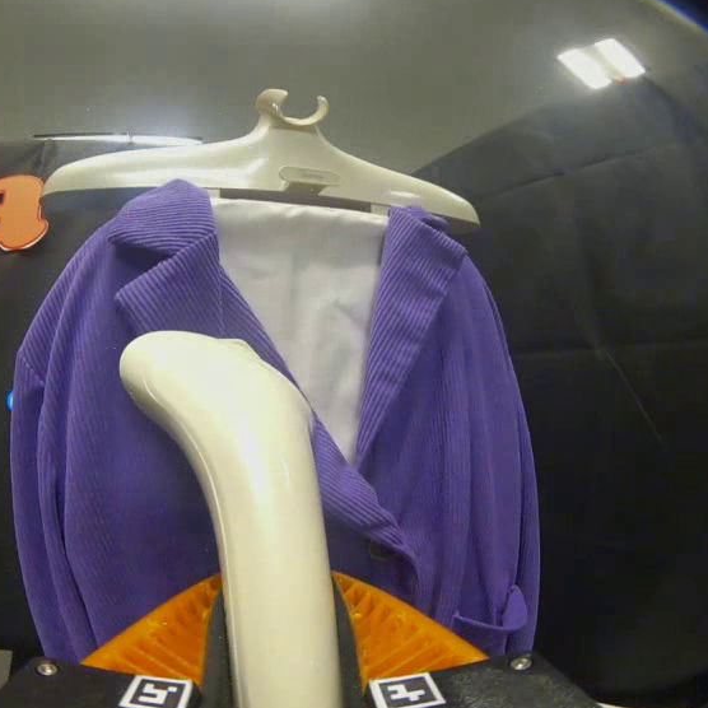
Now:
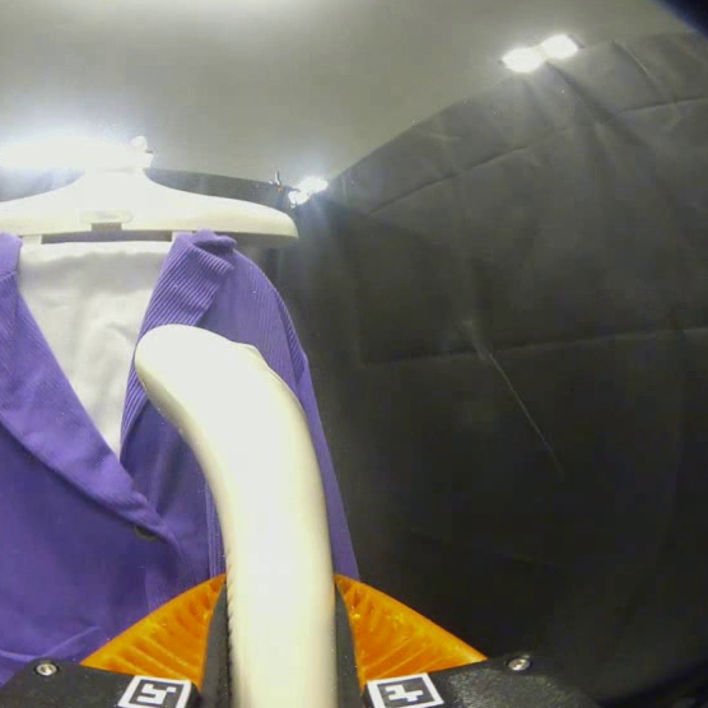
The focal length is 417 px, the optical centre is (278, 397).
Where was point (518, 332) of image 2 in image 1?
[634, 332]
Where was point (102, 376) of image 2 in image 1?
[330, 366]
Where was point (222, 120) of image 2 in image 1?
hidden
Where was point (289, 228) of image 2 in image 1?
[471, 214]
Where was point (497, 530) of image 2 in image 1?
[605, 524]
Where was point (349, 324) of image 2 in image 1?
hidden
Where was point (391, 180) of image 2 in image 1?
[491, 171]
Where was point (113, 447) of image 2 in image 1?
[348, 455]
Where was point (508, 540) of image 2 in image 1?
[615, 533]
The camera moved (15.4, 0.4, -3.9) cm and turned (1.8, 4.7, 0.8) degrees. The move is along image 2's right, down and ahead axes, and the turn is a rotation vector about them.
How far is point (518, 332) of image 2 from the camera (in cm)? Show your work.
In image 1: (634, 332)
Lens distortion: too large to triangulate
Depth ≈ 56.6 cm
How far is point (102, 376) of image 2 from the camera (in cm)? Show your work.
In image 1: (330, 366)
Lens distortion: too large to triangulate
Depth ≈ 31.4 cm
